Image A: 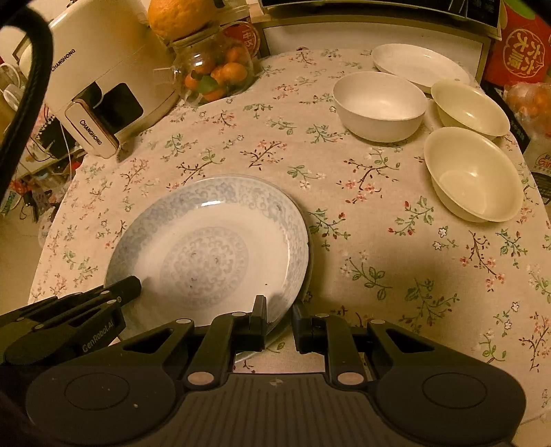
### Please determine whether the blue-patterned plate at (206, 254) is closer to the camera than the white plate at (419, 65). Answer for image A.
yes

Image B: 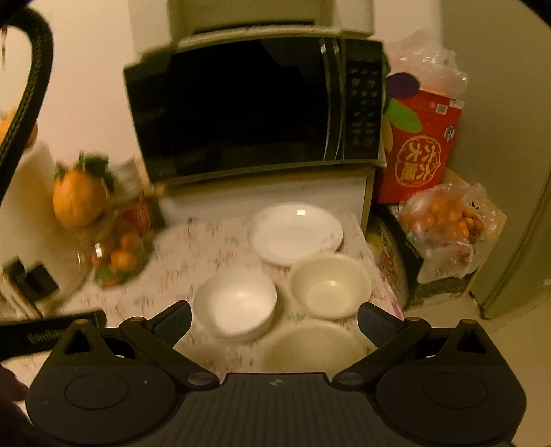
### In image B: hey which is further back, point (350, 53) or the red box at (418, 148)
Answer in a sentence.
The red box at (418, 148) is further away.

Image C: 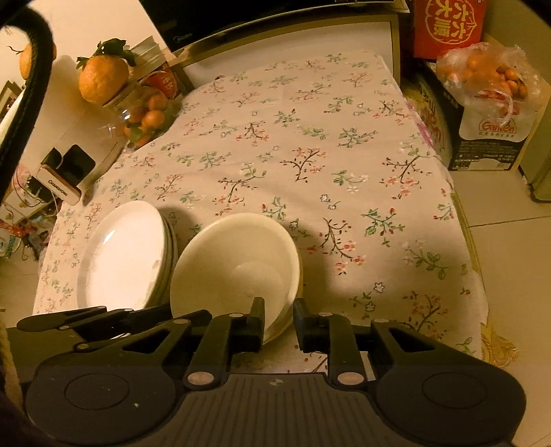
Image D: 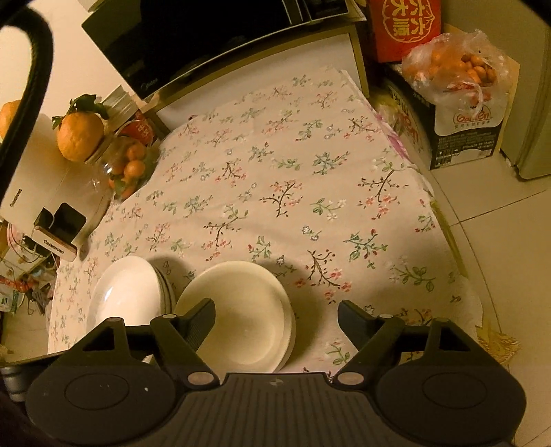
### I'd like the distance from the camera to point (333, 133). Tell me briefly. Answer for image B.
Maybe 38.2 cm.

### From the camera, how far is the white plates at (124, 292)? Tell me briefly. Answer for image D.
28.5 cm, roughly.

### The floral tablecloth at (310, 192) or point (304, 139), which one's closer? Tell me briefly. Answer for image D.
The floral tablecloth at (310, 192).

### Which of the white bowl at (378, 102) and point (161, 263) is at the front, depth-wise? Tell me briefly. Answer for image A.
Point (161, 263), by the look of it.

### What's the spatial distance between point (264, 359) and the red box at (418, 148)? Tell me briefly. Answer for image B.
approx 59.8 cm

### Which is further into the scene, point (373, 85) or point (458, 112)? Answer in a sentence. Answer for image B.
My answer is point (458, 112).

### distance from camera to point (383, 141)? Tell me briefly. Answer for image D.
27.3 cm.

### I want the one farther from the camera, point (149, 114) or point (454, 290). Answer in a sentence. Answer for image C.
That would be point (149, 114).

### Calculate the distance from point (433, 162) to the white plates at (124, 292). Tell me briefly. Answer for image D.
Just about 69.2 cm.

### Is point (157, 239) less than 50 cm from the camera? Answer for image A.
yes

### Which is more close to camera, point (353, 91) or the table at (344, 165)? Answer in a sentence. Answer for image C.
The nearer one is the table at (344, 165).

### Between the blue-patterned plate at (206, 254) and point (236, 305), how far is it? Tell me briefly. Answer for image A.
Approximately 4.7 cm.

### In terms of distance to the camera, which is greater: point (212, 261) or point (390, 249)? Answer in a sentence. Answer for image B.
That's point (390, 249).

